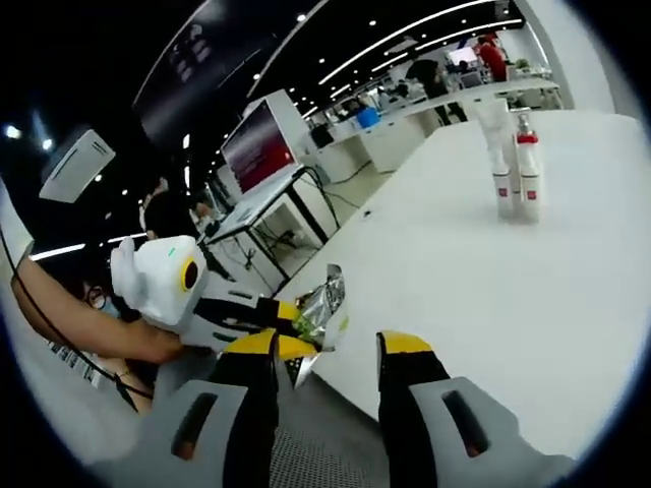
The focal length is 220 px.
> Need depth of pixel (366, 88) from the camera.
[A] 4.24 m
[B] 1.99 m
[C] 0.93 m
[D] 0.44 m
A
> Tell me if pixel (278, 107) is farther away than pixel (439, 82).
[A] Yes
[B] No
A
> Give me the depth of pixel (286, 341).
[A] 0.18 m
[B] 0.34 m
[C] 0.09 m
A
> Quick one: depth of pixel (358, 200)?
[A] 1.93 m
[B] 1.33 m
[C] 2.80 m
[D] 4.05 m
C
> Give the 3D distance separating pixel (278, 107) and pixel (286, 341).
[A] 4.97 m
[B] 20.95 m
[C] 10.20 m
A
